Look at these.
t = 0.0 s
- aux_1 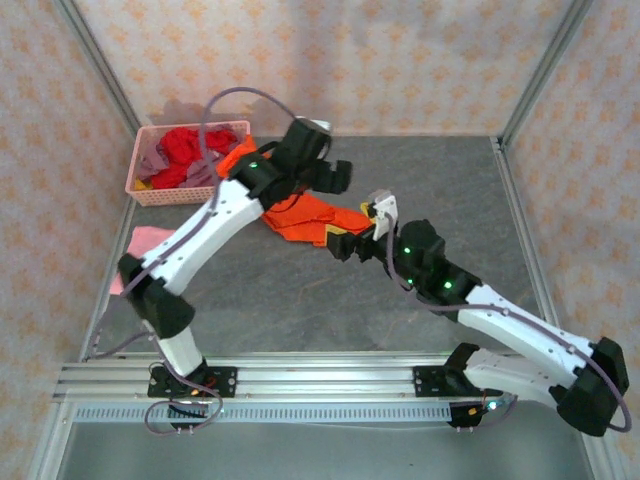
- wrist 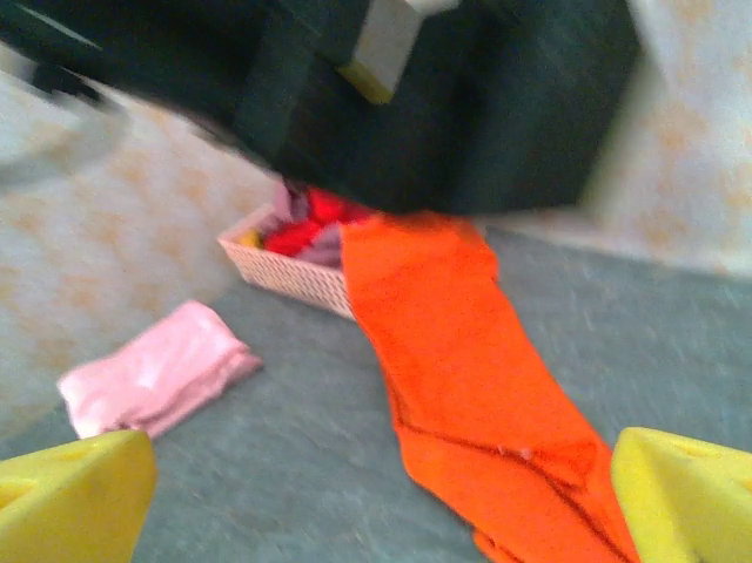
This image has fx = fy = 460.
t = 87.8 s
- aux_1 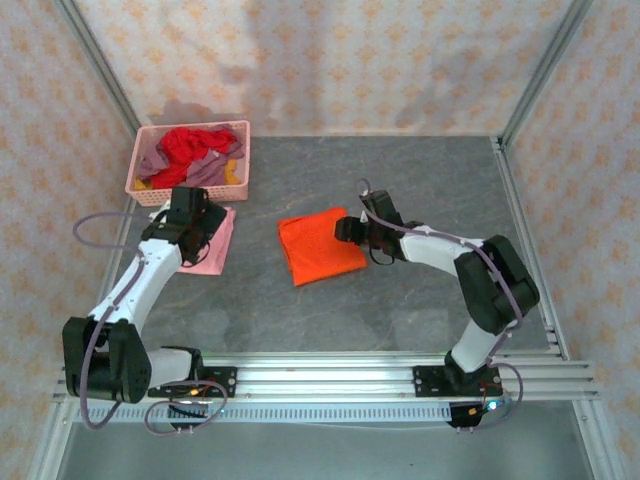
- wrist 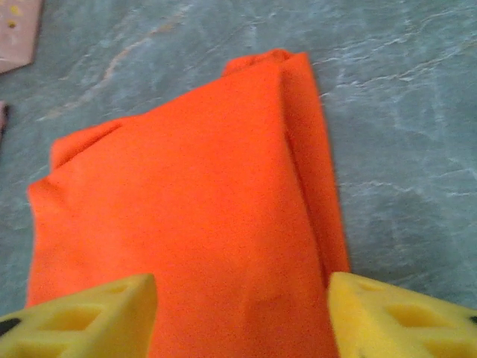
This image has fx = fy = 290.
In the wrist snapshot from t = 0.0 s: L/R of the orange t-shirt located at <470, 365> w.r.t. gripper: Right
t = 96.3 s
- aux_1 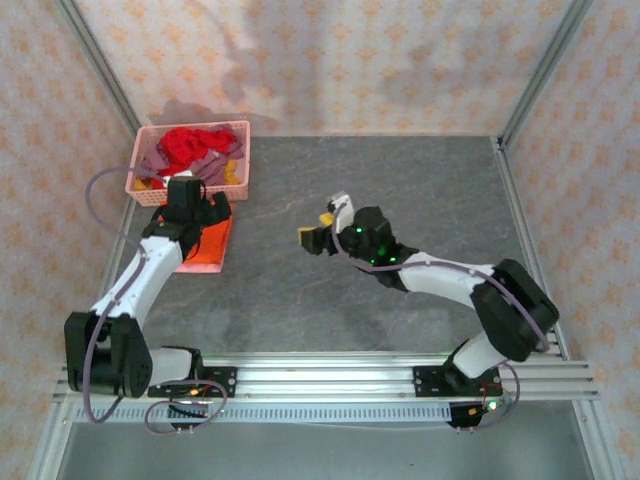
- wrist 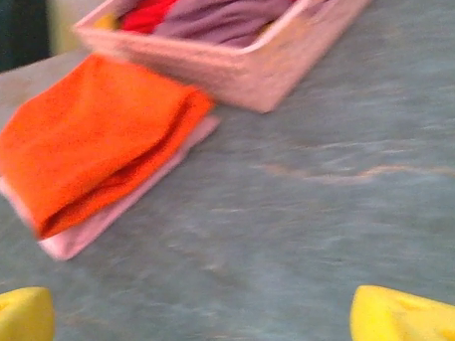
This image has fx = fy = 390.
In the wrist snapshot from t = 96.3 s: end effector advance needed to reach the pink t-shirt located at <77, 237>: 22 cm
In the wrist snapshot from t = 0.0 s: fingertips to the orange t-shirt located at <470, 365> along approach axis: 30 cm
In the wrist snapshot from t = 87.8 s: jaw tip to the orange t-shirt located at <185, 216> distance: 6 cm
